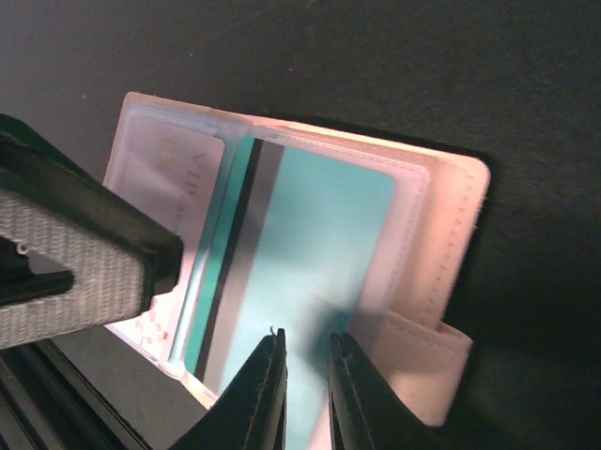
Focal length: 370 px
Q1. Which of the spot at pixel x=43, y=230 or the spot at pixel x=73, y=437 is the shorter distance from the camera?
A1. Should be the spot at pixel x=43, y=230.

Q2. please estimate depth for the spot at pixel x=247, y=240
A2. 119 millimetres or so.

Q3. From where the camera stands, is the spot at pixel x=217, y=65 or the spot at pixel x=593, y=116 closer?
A3. The spot at pixel x=593, y=116 is in front.

Q4. How far from the spot at pixel x=43, y=230 is the spot at pixel x=247, y=240?
A4. Looks like 57 millimetres.

